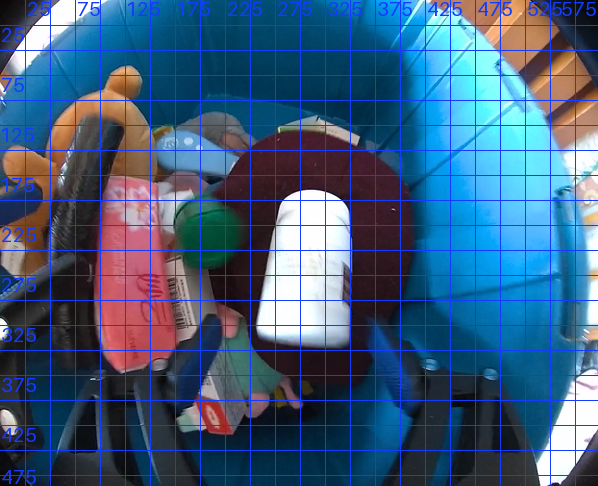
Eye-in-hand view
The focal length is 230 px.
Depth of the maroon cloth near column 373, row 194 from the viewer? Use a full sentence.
In this image, the depth of the maroon cloth near column 373, row 194 is roughly 15.5 cm.
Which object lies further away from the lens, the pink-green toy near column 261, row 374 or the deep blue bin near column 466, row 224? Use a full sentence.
Of the pink-green toy near column 261, row 374 and the deep blue bin near column 466, row 224, the more distant from the viewpoint is the pink-green toy.
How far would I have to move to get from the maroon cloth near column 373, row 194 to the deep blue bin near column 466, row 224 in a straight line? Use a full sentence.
From the maroon cloth near column 373, row 194 to the deep blue bin near column 466, row 224 it is 7.0 cm.
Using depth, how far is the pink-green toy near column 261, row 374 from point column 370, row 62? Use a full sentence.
The direct distance between the pink-green toy near column 261, row 374 and point column 370, row 62 works out to 39.0 cm.
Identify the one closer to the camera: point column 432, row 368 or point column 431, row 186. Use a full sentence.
Of point column 432, row 368 and point column 431, row 186, nearest the camera position is point column 432, row 368.
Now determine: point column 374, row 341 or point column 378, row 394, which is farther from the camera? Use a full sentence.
Comparing point column 374, row 341 with point column 378, row 394, the object at greater depth is point column 378, row 394.
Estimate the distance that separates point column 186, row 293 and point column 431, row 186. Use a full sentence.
The straight-line distance between point column 186, row 293 and point column 431, row 186 is 18.9 cm.
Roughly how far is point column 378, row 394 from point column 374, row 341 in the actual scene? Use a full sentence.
The straight-line distance between point column 378, row 394 and point column 374, row 341 is 8.6 cm.
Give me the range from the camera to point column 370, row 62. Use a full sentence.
Point column 370, row 62 lies at roughly 22.3 cm from the camera.
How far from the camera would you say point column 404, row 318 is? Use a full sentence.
Relative to the camera, point column 404, row 318 sits at a depth of 14.9 cm.
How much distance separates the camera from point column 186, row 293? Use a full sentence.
Point column 186, row 293 lies at roughly 14.4 cm from the camera.
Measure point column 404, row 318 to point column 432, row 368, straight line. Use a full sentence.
Going straight from point column 404, row 318 to point column 432, row 368 covers 8.9 cm.
